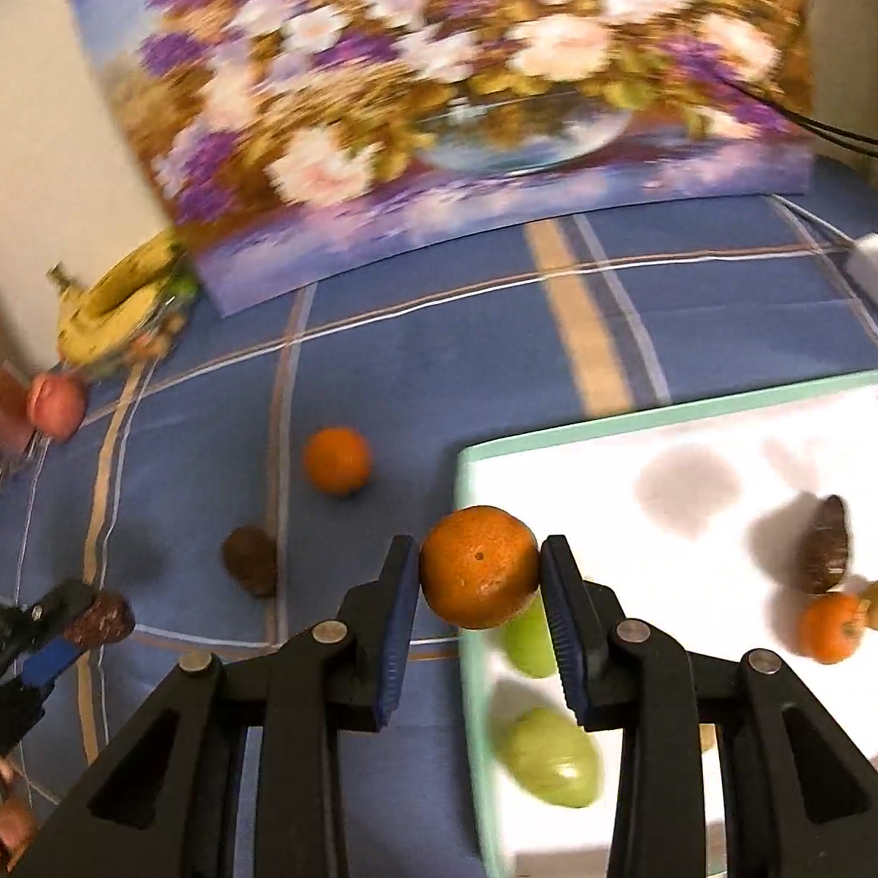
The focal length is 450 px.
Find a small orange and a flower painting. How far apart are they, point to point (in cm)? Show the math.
Small orange: pixel (337, 460), depth ≈ 23.4 cm
Flower painting: pixel (324, 104), depth ≈ 24.8 cm
Offset across the image ≈ 25.6 cm
Depth offset = 24.8 - 23.4 = 1.4 cm
Distance = √(offset across the image² + depth offset²) = √(25.6² + 1.4²) = 25.6 cm
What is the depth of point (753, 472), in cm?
20.5
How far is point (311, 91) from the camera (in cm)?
23.9
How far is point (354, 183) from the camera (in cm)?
29.9
